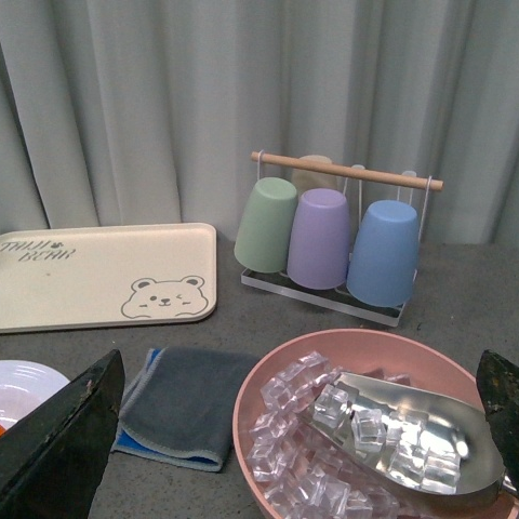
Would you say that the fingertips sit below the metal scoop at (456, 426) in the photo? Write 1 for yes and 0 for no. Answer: 0
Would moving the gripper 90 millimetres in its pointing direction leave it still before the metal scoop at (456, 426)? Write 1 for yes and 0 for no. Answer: 1
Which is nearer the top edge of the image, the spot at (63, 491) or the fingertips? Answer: the fingertips
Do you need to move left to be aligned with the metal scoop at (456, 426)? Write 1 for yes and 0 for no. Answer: 0
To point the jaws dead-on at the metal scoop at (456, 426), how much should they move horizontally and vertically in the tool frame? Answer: right by 135 millimetres and down by 184 millimetres
